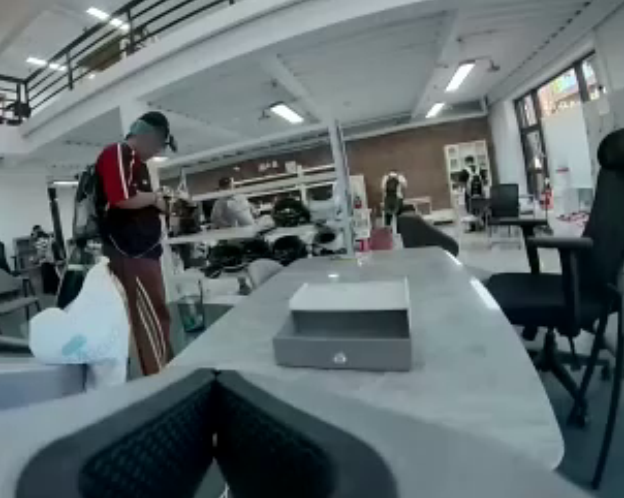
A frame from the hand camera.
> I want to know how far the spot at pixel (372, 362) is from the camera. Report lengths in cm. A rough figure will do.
About 53cm.
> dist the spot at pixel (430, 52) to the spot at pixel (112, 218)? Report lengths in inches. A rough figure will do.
About 165in.
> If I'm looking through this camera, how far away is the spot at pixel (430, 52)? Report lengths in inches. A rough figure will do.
About 143in.
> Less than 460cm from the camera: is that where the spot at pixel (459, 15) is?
Yes.
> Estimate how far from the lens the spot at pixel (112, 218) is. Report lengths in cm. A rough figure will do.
About 130cm.
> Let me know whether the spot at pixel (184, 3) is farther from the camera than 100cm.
Yes.
